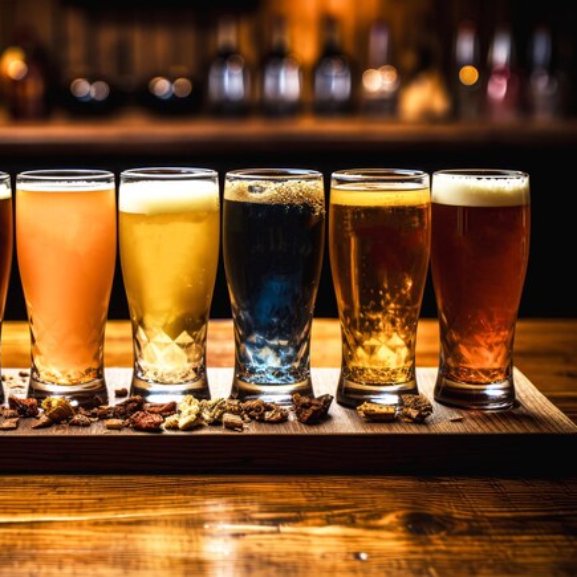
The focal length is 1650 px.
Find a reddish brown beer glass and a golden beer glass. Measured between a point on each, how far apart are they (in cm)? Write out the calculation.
Reddish brown beer glass: at (478, 281), depth ≈ 102.5 cm
Golden beer glass: at (377, 277), depth ≈ 102.3 cm
Gap across the image ≈ 6.3 cm
Depth gap = 102.5 − 102.3 = 0.2 cm
Total distance = √(gap across the image² + depth gap²) = √(6.3² + 0.2²) = 6.3 cm
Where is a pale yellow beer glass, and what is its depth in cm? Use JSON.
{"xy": [169, 273], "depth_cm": 103.8}
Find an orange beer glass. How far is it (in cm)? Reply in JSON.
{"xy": [66, 276], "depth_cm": 104.2}
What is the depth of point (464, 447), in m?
0.97
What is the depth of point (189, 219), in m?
1.03
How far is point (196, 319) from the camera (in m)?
1.05
